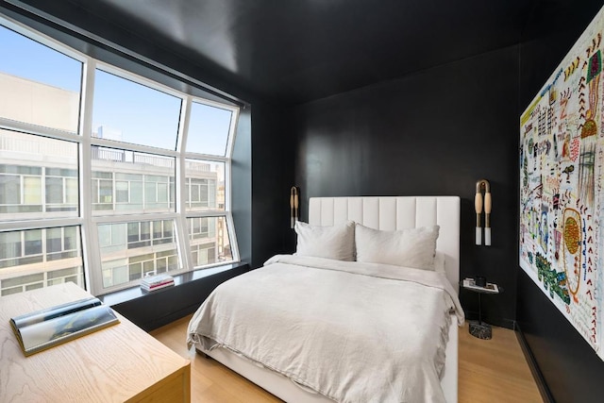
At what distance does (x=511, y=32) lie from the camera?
2203 mm

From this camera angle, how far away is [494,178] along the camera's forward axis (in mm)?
2516

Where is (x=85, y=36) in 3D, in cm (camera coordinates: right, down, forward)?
(-176, -134, 199)

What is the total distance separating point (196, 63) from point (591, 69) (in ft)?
10.1

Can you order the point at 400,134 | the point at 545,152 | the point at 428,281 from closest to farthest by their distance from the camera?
the point at 545,152 < the point at 428,281 < the point at 400,134

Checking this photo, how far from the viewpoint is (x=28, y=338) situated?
102cm

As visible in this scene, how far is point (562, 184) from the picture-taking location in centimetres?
128

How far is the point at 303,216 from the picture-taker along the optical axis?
384 cm

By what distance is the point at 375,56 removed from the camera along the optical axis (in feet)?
8.46

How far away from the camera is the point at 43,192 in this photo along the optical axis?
2131 mm

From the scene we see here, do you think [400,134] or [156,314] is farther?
[400,134]

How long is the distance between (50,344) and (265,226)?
2.75m

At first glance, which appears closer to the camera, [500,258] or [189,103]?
[500,258]

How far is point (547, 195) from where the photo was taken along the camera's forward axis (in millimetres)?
1499

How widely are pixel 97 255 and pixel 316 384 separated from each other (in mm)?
2393

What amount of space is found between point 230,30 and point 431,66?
221 centimetres

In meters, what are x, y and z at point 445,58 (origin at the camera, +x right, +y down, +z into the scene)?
(1.55, -1.55, 2.63)

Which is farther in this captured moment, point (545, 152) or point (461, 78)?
point (461, 78)

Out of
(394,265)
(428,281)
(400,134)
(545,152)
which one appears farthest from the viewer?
(400,134)

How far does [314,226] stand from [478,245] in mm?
1768

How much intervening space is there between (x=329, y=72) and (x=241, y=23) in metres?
1.19

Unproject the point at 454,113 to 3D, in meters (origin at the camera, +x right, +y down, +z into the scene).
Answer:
(1.70, -0.98, 2.72)

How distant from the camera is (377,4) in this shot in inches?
73.5
